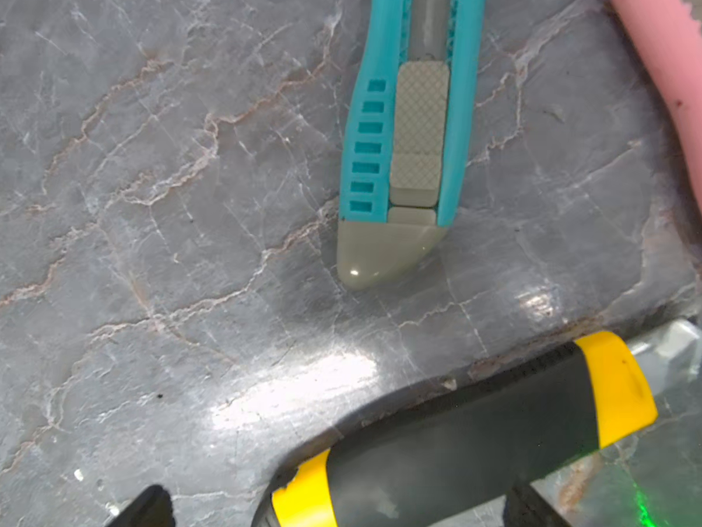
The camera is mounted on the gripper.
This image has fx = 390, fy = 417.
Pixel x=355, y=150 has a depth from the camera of 0.114m.
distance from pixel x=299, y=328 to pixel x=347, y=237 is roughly 0.040m
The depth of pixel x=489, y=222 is 0.126m.
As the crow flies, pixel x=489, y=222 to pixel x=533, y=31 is 0.050m.
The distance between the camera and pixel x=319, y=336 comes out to 0.138m.
